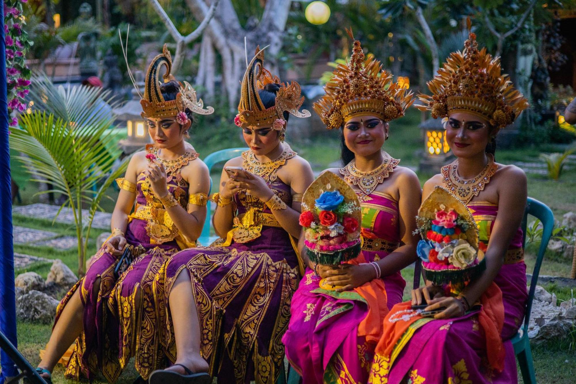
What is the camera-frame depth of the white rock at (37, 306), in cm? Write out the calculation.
Edge pixels: (16, 302), (58, 302)
Physical size across the view ≈ 31.4 cm
Size in the image = 58 - 16 = 42 px
Focal length ≈ 600 px
Distance from the camera = focal length × physical size / size in the image = 600 × 31.4 / 42 = 448.6 cm
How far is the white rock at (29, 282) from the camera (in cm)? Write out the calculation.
Edge pixels: (14, 282), (44, 282)
Physical size across the view ≈ 24.0 cm
Size in the image = 44 - 14 = 30 px
Distance from the camera = focal length × physical size / size in the image = 600 × 24.0 / 30 = 480.0 cm
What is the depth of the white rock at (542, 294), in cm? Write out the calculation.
Edge pixels: (534, 294), (552, 294)
Physical size across the view ≈ 12.4 cm
Size in the image = 552 - 534 = 18 px
Distance from the camera = focal length × physical size / size in the image = 600 × 12.4 / 18 = 413.3 cm
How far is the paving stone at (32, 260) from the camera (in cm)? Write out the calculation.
Edge pixels: (13, 261), (53, 261)
Physical size across the view ≈ 39.5 cm
Size in the image = 53 - 13 = 40 px
Distance from the camera = focal length × physical size / size in the image = 600 × 39.5 / 40 = 592.5 cm
